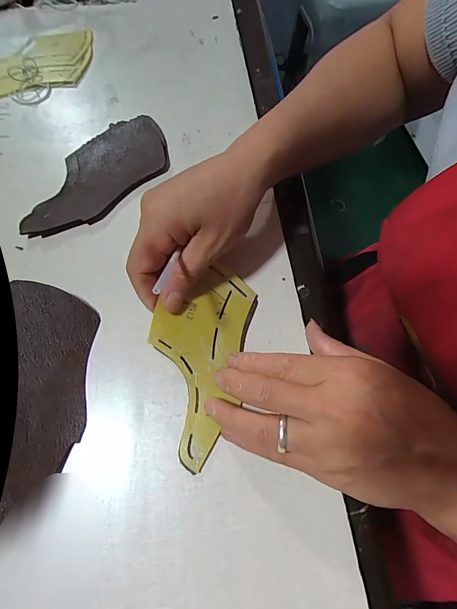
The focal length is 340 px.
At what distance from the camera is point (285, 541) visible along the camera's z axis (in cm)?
20.5

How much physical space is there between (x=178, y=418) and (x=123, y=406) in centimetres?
4.1

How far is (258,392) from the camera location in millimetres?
195

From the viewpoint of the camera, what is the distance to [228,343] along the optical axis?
251 mm

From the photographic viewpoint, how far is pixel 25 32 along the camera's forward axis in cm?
42.6

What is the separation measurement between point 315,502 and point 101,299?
0.700 feet

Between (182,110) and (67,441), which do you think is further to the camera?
(182,110)

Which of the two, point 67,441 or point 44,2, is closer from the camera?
point 67,441

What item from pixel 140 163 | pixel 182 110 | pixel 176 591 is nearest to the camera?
pixel 176 591

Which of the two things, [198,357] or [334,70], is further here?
[334,70]

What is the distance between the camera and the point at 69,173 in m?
0.324

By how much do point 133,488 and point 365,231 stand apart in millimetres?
1284

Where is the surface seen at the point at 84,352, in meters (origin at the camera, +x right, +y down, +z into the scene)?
(-0.110, 0.036, 0.257)

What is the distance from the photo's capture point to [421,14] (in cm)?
27.0

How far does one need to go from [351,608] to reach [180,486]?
11.8cm

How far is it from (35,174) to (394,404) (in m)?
0.369

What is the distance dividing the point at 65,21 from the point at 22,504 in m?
0.551

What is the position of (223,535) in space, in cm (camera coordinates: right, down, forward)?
(-0.3, 14.2, 20.6)

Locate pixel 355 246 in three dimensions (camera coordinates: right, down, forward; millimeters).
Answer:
(494, -229, 1314)

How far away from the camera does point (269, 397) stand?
0.192 meters

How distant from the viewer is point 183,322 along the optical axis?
250 millimetres

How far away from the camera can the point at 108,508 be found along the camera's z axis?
21.5cm

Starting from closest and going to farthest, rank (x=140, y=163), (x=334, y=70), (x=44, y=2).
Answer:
1. (x=334, y=70)
2. (x=140, y=163)
3. (x=44, y=2)
